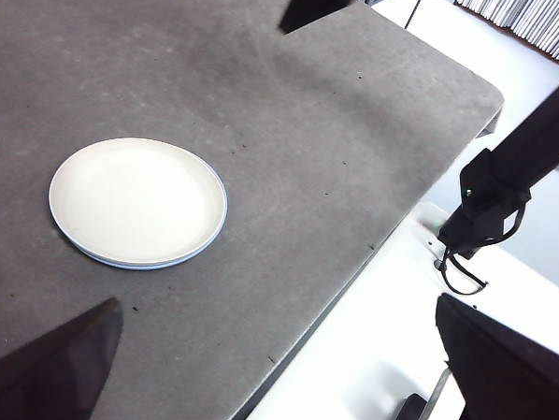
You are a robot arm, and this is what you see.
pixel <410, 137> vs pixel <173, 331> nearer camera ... Pixel <173, 331>
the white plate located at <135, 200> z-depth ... 543 millimeters
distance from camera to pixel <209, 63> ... 772 millimeters
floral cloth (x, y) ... No floral cloth in view
